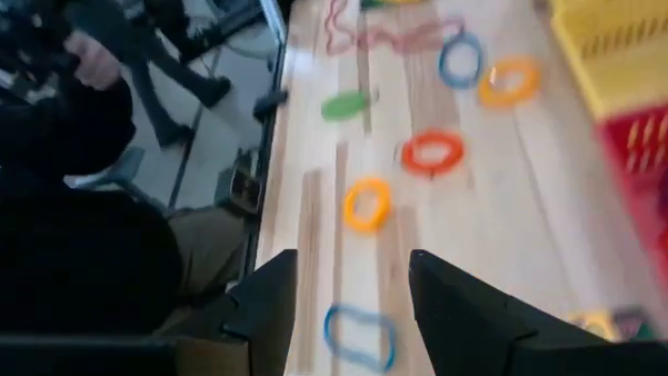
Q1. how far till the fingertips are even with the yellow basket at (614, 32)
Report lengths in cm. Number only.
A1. 20.7

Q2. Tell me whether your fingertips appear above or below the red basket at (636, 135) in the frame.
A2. below

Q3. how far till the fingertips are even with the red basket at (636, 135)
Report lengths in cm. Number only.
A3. 12.1

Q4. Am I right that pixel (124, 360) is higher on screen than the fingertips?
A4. no

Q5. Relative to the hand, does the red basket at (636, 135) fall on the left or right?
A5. right

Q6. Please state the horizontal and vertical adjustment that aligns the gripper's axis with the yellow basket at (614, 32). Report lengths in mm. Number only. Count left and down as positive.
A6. [-214, -80]

